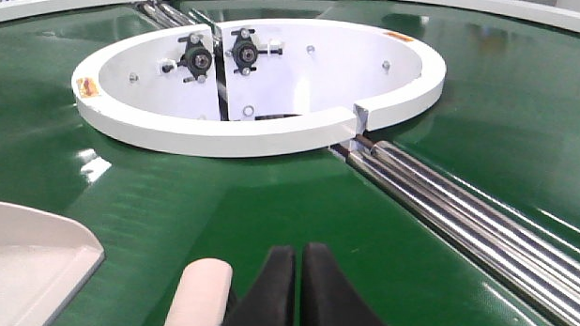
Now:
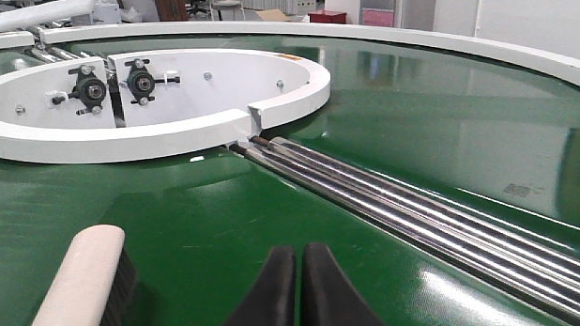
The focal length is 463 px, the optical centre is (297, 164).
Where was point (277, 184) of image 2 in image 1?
[380, 204]
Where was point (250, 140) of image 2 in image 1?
[352, 139]
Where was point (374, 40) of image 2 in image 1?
[495, 14]
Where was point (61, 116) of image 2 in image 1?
[169, 84]
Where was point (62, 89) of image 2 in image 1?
[171, 57]
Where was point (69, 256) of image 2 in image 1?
[182, 292]
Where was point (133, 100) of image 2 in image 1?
[236, 69]
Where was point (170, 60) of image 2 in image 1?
[275, 31]
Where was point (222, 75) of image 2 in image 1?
[326, 49]
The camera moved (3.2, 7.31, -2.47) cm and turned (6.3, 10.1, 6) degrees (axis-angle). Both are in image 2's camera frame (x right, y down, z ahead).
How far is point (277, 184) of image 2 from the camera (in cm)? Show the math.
Same point in image 1: (380, 204)
Lens distortion: small
With the camera's turn undone = (380, 204) rotated by (-6.3, -10.1, -6) degrees = (305, 250)
Parallax in y = 250 - 184 = 66 px
Pixels from centre = 250 - 164 = 86 px
Depth = (focal length × move down - pixels from centre × move ahead) / parallax = (463 × 7.31 - 86 × (-2.47)) / 66 = (3384.53 - (-212.42)) / 66 = 3596.95 / 66 = 54.5 cm
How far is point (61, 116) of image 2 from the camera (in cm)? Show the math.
Same point in image 1: (169, 84)
Lens distortion: small
With the camera's turn undone = (169, 84) rotated by (-6.3, -10.1, -6) degrees = (72, 151)
Parallax in y = 151 - 116 = 35 px
Pixels from centre = 151 - 164 = -13 px
Depth = (focal length × move down - pixels from centre × move ahead) / parallax = (463 × 7.31 - (-13) × (-2.47)) / 35 = (3384.53 - 32.11) / 35 = 3352.42 / 35 = 95.8 cm
